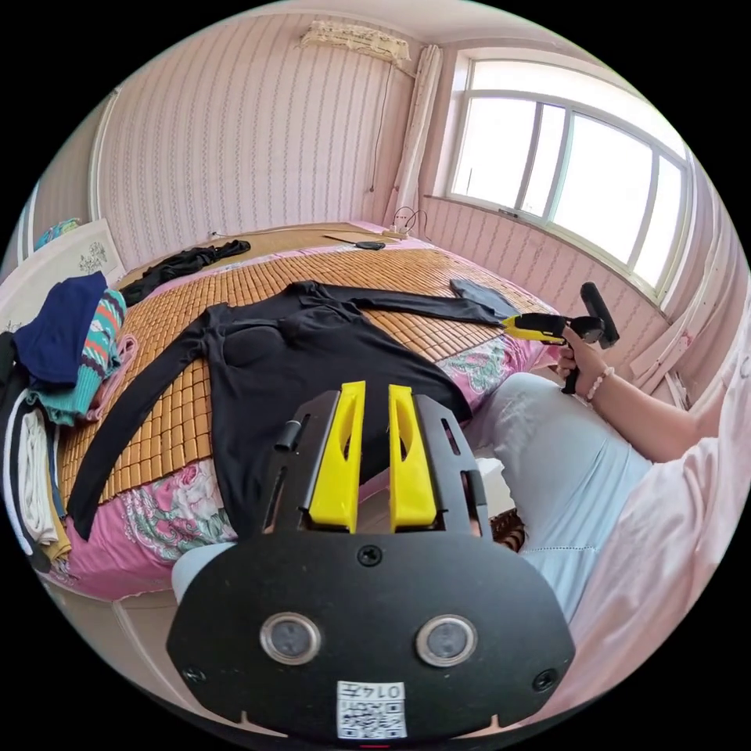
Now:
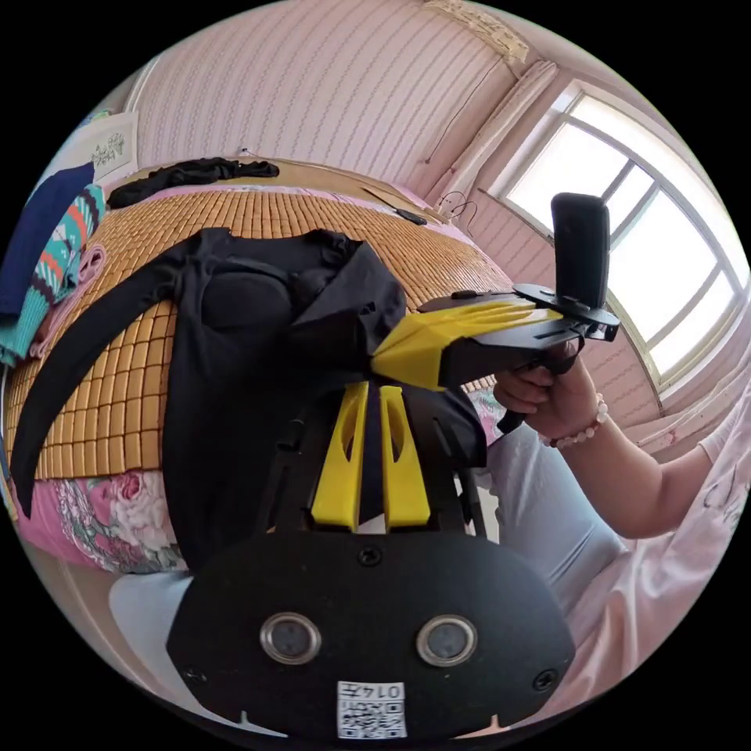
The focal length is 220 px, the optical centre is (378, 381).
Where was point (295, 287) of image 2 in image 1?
[284, 328]
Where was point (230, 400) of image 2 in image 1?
[255, 404]
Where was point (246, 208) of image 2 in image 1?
[234, 284]
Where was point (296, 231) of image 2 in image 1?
[277, 290]
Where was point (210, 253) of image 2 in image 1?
[218, 322]
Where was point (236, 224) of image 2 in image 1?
[231, 297]
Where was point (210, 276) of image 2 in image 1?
[224, 336]
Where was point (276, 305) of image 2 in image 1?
[274, 342]
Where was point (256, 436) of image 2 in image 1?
[275, 419]
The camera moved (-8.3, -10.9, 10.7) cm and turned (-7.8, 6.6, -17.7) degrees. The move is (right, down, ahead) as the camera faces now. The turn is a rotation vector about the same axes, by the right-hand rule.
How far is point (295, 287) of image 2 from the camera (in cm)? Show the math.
Match in image 1: (284, 328)
Lens distortion: too large to triangulate
Depth by eye ~ 36.1 cm
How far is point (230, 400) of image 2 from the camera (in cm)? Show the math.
Match in image 1: (255, 404)
Lens distortion: too large to triangulate
Depth by eye ~ 23.9 cm
